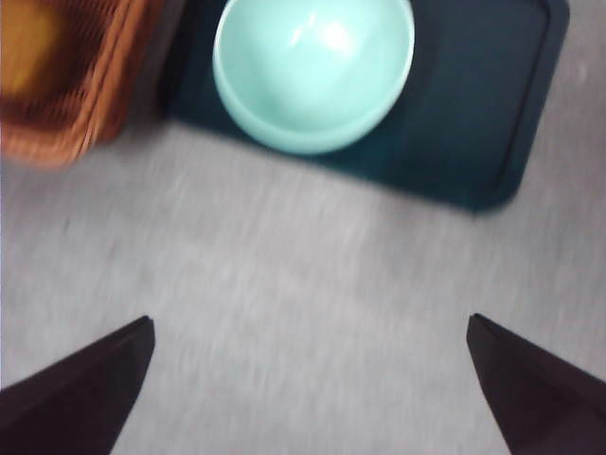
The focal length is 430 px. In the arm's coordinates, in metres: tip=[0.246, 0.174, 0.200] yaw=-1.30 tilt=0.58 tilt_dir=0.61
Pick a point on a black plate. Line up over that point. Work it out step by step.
Black plate: at (492, 124)
Going straight down, the gripper lands at: (363, 312)
Gap right in the picture ≈ 0.088 m
Gap up in the picture ≈ 0.127 m
Picture right, in the arm's axes = (cos(yaw), sin(yaw)) = (cos(-1.30), sin(-1.30)) = (0.267, -0.964)
Picture up, in the arm's axes = (-sin(yaw), cos(yaw)) = (0.964, 0.267)
Move = gap right × picture right + gap up × picture up = 0.088 × (0.267, -0.964) + 0.127 × (0.964, 0.267) = (0.146, -0.051) m
New position = tip + move = (0.246, 0.174) + (0.146, -0.051) = (0.392, 0.123) m
Length of the move = √(0.146² + (-0.051)²) = 0.155 m
Already lined up (within 0.02 m)? 0.155 ≥ 0.02, so no
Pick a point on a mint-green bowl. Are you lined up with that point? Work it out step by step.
Mint-green bowl: at (314, 69)
Going straight down, the gripper lands at: (363, 312)
Gap right in the picture ≈ -0.031 m
Gap up in the picture ≈ 0.172 m
Picture right, in the arm's axes = (cos(yaw), sin(yaw)) = (cos(-1.30), sin(-1.30)) = (0.267, -0.964)
Picture up, in the arm's axes = (-sin(yaw), cos(yaw)) = (0.964, 0.267)
Move = gap right × picture right + gap up × picture up = -0.031 × (0.267, -0.964) + 0.172 × (0.964, 0.267) = (0.158, 0.076) m
New position = tip + move = (0.246, 0.174) + (0.158, 0.076) = (0.404, 0.250) m
Length of the move = √(0.158² + 0.076²) = 0.175 m
Lined up (within 0.02 m)? 0.175 ≥ 0.02, so no
